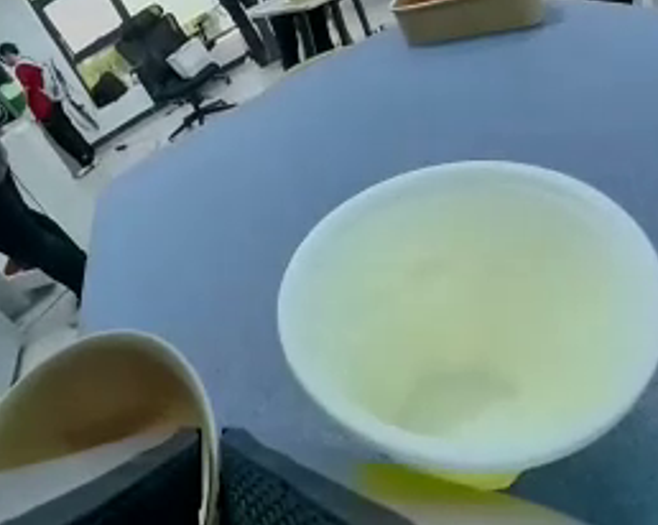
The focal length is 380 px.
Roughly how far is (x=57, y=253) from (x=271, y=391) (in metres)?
1.561

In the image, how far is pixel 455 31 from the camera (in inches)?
15.03

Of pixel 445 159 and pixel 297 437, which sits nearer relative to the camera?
pixel 297 437

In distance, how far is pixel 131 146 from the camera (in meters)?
3.308

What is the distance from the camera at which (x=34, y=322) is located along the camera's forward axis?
64.82 inches

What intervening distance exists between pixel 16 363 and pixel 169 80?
2.413 meters

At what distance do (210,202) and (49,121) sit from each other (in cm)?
378.2

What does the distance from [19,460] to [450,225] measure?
17.3 cm

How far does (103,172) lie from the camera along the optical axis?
305.9cm

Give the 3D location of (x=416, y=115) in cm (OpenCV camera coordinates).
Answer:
(7.2, -11.2, 29.8)

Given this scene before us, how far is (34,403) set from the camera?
11.5cm

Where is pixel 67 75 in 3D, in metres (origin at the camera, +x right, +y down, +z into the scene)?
(-2.938, -2.244, 3.491)

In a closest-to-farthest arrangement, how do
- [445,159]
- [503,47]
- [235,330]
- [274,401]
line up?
[274,401] → [235,330] → [445,159] → [503,47]

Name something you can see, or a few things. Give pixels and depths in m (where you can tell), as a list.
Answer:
- pale yellow bowl (473, 312)
- wooden tray (485, 11): 0.358 m

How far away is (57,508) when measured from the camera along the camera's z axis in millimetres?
58

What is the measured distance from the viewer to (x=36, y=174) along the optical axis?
2.474 metres

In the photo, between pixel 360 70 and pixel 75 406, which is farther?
pixel 360 70

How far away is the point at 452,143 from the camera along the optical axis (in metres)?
0.256
